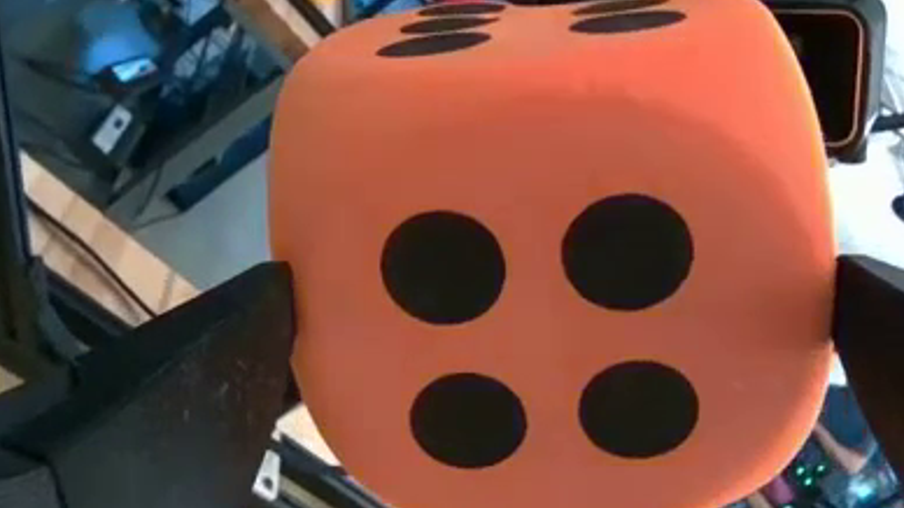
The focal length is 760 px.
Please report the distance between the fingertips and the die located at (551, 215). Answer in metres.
Approx. 0.016 m.
